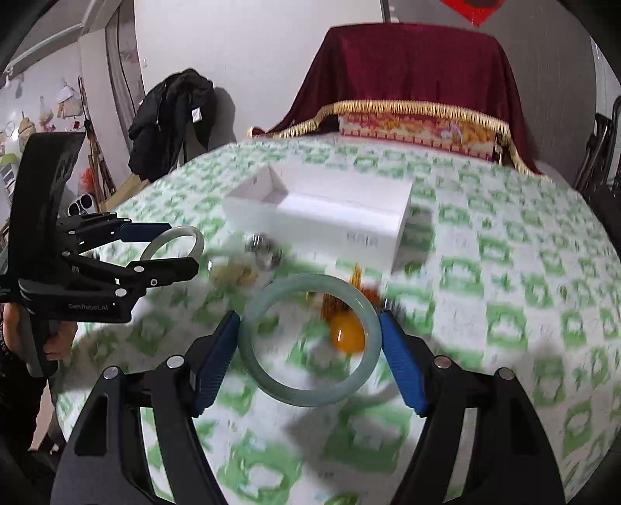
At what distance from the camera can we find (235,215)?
250 millimetres

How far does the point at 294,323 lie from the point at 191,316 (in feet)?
0.30

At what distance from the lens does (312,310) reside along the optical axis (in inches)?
7.07

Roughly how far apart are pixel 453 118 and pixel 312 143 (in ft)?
1.09

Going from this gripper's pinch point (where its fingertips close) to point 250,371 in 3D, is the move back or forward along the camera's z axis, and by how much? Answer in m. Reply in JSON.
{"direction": "back", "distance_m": 0.030}

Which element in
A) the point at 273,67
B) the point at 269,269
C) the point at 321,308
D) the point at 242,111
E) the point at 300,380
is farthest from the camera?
the point at 242,111

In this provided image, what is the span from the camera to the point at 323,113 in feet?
1.87

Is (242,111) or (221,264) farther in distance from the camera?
(242,111)

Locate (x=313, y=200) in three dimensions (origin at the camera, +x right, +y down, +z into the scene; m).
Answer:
(0.006, -0.068, 0.297)

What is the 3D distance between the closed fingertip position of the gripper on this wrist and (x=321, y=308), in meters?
0.05

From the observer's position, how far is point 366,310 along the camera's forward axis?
114 mm

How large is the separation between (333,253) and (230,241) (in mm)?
117

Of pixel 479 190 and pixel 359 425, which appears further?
pixel 479 190

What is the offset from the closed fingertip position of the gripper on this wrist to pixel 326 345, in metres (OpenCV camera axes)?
(0.011, 0.026, 0.026)

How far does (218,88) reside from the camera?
0.89 m

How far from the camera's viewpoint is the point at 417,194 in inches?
11.17

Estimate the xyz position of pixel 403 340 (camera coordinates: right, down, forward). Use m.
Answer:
(0.037, 0.034, 0.084)

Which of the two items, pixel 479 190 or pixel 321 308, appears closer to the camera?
pixel 321 308

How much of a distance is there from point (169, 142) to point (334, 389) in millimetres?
1171

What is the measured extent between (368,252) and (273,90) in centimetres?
92.8

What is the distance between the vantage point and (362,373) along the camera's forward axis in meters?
0.10

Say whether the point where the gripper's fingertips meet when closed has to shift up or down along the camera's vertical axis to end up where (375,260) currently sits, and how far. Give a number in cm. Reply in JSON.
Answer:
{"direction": "up", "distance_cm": 3.1}

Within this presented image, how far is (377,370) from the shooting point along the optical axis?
137mm

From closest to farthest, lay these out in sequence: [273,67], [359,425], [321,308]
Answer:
[359,425]
[321,308]
[273,67]

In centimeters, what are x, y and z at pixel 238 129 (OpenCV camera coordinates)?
(-34.6, -61.1, 101.4)

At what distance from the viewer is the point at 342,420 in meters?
0.11

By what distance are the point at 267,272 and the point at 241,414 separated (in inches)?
4.98
